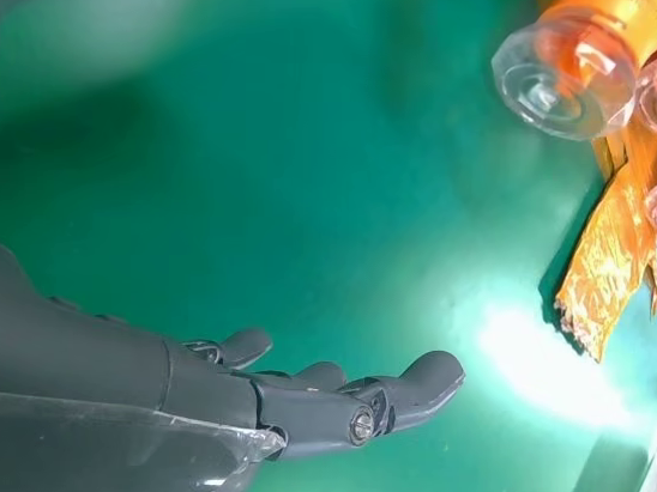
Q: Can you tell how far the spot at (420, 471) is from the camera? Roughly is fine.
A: 33 cm
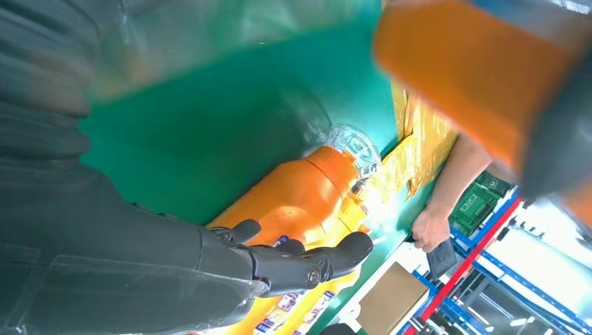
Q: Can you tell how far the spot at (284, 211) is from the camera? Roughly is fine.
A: 26 cm
